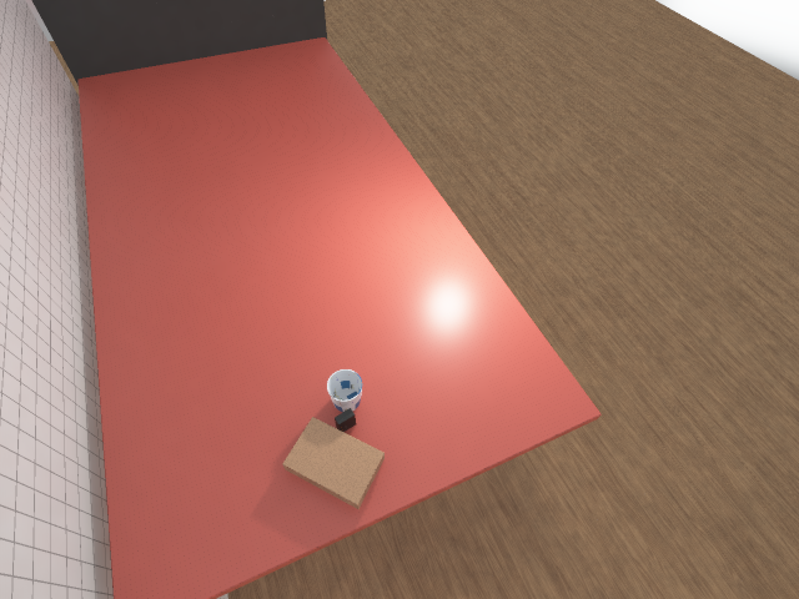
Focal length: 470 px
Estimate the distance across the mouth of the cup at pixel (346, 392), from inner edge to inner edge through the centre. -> Approx. 0.070 metres.
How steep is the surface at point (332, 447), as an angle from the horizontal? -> Approx. 0 degrees.
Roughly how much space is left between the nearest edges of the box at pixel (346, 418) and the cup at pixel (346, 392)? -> Approx. 0.008 metres.
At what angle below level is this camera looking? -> Approx. 53 degrees.
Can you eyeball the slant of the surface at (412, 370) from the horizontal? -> Approx. 0 degrees.
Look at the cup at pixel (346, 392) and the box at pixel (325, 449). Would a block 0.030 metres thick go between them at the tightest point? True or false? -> True.
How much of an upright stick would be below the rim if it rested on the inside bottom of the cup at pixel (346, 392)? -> Approx. 0.073 metres.
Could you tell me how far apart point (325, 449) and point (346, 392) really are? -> Approx. 0.150 metres.
